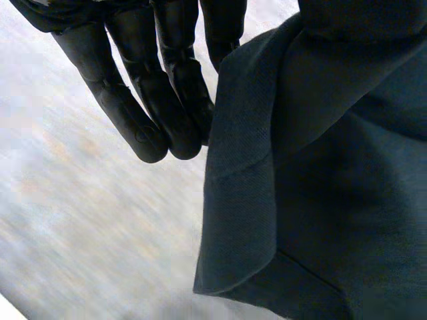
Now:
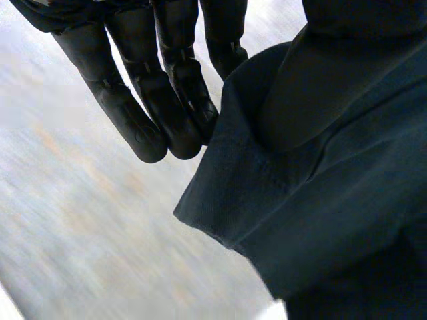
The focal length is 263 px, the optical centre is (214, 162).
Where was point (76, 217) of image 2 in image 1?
[32, 184]
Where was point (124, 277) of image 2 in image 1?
[88, 237]
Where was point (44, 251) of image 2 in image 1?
[2, 219]
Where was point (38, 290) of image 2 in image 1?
[0, 256]
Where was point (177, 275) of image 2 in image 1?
[139, 230]
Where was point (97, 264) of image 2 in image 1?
[59, 227]
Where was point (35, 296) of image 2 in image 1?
out of view
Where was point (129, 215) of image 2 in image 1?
[87, 177]
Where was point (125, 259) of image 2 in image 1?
[87, 219]
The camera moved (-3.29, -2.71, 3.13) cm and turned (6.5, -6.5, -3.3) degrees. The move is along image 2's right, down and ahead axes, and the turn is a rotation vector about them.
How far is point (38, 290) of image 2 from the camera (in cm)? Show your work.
In image 1: (0, 256)
Lens distortion: small
Corrected for the turn = (0, 256) rotated by (-6.5, 6.5, 3.3) degrees = (32, 270)
Shift in y = 270 - 290 = -20 px
Pixels from centre = 270 - 162 = 108 px
Depth = (focal length × move down - pixels from centre × move ahead) / shift = (263 × (-2.71) - 108 × 3.13) / (-20) = (-712.73 - 338.04) / (-20) = -1050.77 / (-20) = 52.5 cm
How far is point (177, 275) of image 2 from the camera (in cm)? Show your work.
In image 1: (139, 230)
Lens distortion: small
Corrected for the turn = (139, 230) rotated by (-6.5, 6.5, 3.3) degrees = (164, 257)
Shift in y = 257 - 275 = -18 px
Pixels from centre = 257 - 162 = 95 px
Depth = (focal length × move down - pixels from centre × move ahead) / shift = (263 × (-2.71) - 95 × 3.13) / (-18) = (-712.73 - 297.35) / (-18) = -1010.08 / (-18) = 56.1 cm
